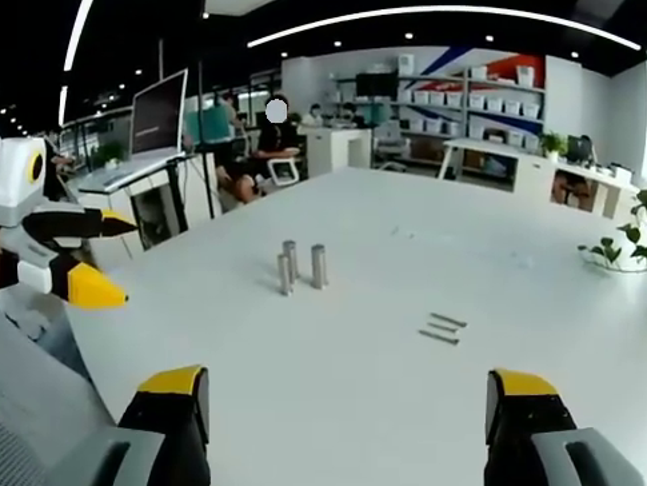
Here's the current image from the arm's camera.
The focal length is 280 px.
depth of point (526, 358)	25.6 centimetres
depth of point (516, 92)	354.5 centimetres
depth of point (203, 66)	158.5 centimetres
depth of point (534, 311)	32.7 centimetres
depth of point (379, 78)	348.1 centimetres
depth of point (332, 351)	30.7 centimetres
